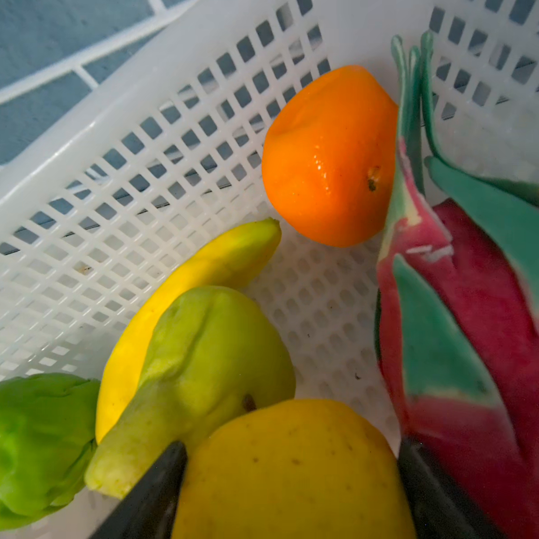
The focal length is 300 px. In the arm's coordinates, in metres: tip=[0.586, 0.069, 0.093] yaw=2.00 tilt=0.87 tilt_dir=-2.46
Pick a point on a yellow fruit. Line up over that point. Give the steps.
Yellow fruit: at (293, 466)
Where the gripper would land: (285, 450)
Error right in the image ≈ 0.007 m
Error up in the image ≈ -0.001 m
Image right, in the arm's axes = (cos(yaw), sin(yaw)) = (cos(2.00), sin(2.00)) = (-0.416, 0.909)
Image up, in the arm's axes = (-sin(yaw), cos(yaw)) = (-0.909, -0.416)
Move = error right × image right + error up × image up = 0.007 × (-0.416, 0.909) + (-0.001) × (-0.909, -0.416) = (-0.002, 0.007) m
New position = tip + move = (0.586, 0.069) + (-0.002, 0.007) = (0.584, 0.076) m
Distance to move = √((-0.002)² + 0.007²) = 0.007 m
Already lined up (within 0.02 m)? 0.007 < 0.02, so yes
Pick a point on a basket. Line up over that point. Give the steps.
Basket: at (37, 210)
Where the gripper would land: (285, 450)
Error right in the image ≈ -0.117 m
Error up in the image ≈ 0.091 m
Image right, in the arm's axes = (cos(yaw), sin(yaw)) = (cos(2.00), sin(2.00)) = (-0.416, 0.909)
Image up, in the arm's axes = (-sin(yaw), cos(yaw)) = (-0.909, -0.416)
Move = error right × image right + error up × image up = -0.117 × (-0.416, 0.909) + 0.091 × (-0.909, -0.416) = (-0.034, -0.144) m
New position = tip + move = (0.586, 0.069) + (-0.034, -0.144) = (0.552, -0.075) m
Distance to move = √((-0.034)² + (-0.144)²) = 0.148 m
Already lined up (within 0.02 m)? 0.148 ≥ 0.02, so no
